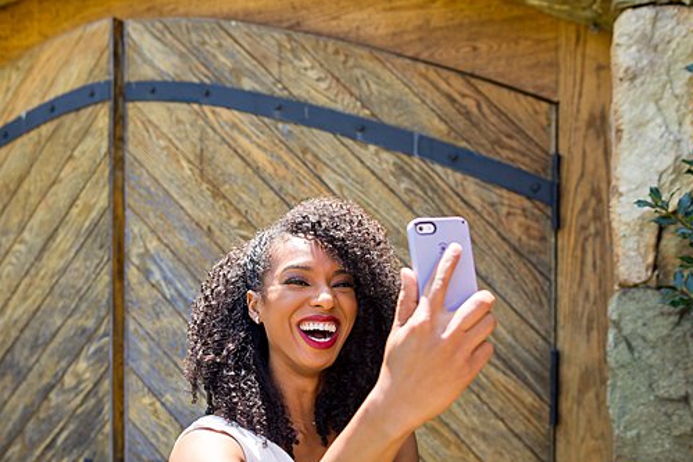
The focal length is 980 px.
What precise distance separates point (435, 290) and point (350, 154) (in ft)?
5.66

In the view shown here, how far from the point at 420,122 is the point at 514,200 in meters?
0.34

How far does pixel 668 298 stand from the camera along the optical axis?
2.03 metres

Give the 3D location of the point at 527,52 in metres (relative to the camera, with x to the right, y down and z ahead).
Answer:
(0.48, -0.47, 2.68)

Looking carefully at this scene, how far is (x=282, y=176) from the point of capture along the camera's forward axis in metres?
2.87

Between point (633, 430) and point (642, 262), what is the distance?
1.20 feet

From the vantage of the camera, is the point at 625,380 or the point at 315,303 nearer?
the point at 315,303

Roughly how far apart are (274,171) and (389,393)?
1.87 meters

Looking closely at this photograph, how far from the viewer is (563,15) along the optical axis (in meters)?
2.58

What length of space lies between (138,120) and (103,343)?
72 cm

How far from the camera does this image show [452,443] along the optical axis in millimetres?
2655

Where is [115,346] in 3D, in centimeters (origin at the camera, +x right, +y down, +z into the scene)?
(-73, 36, 303)

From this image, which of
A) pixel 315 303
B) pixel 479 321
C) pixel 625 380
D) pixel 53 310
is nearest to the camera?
pixel 479 321

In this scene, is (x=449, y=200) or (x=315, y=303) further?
(x=449, y=200)

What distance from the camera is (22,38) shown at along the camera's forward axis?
3460mm

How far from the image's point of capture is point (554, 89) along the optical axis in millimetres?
2642

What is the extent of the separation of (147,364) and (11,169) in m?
0.90

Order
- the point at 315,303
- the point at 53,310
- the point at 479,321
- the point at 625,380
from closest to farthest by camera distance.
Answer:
the point at 479,321 < the point at 315,303 < the point at 625,380 < the point at 53,310

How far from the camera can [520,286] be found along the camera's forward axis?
262 cm

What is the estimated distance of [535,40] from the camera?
268cm

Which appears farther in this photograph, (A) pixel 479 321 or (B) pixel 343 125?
(B) pixel 343 125

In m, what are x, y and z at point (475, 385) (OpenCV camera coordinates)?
(0.35, 0.42, 2.66)

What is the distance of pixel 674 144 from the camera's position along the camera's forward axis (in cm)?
216
